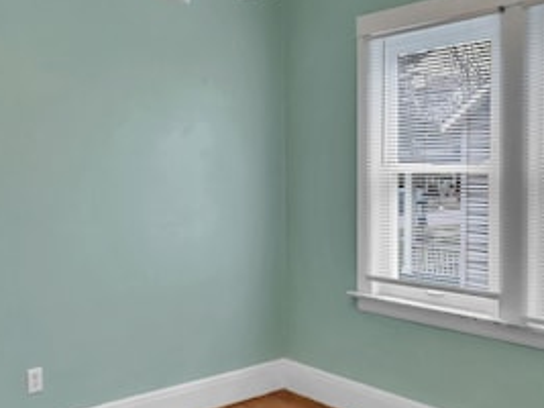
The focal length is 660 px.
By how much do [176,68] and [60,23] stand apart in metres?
0.69

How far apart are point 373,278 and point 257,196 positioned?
85 centimetres

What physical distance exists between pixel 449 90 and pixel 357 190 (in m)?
0.71

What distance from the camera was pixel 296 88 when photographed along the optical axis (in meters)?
4.03

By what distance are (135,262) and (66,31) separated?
1.19 m

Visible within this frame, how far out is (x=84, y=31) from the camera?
3122mm

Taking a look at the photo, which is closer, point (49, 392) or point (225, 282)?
point (49, 392)

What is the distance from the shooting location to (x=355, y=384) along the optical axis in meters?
3.69

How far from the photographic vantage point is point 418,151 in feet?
11.4

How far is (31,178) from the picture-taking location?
9.66 feet

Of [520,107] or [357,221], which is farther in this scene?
[357,221]

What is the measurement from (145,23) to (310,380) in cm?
224

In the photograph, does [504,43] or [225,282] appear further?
[225,282]

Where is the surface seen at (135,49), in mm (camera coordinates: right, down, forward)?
(-705, -782, 3328)

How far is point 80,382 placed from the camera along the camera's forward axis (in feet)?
10.3

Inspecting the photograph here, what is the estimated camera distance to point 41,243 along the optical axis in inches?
117

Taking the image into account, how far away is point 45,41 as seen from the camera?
9.78 feet

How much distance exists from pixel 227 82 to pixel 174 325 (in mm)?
1404

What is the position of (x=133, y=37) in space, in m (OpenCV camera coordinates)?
(-0.71, -0.84, 3.32)

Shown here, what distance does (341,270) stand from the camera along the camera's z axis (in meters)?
3.81

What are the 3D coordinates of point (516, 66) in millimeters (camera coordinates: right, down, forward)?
(1042, -589, 3004)
